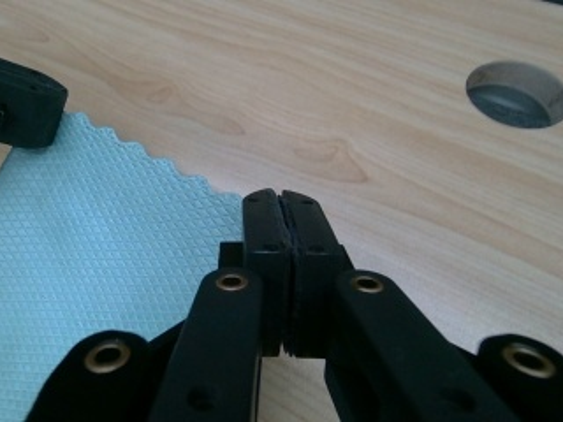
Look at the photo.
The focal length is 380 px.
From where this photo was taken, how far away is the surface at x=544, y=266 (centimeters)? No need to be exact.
16
